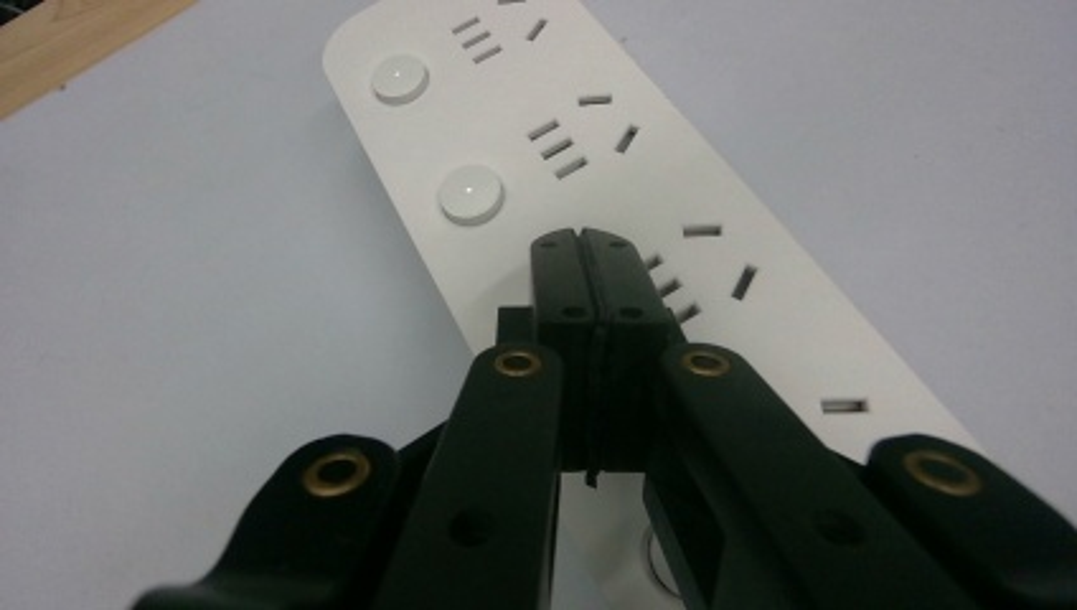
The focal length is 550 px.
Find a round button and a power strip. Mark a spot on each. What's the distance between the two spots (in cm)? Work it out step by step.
Round button: pixel (473, 191), depth ≈ 12.4 cm
Power strip: pixel (529, 141), depth ≈ 12.9 cm
Offset in the image plane ≈ 1.8 cm
Depth offset = 12.9 − 12.4 = 0.5 cm
Distance = √(offset in the image plane² + depth offset²) = √(1.8² + 0.5²) = 1.9 cm
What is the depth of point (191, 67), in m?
0.204
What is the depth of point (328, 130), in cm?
18.1
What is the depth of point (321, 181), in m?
0.174
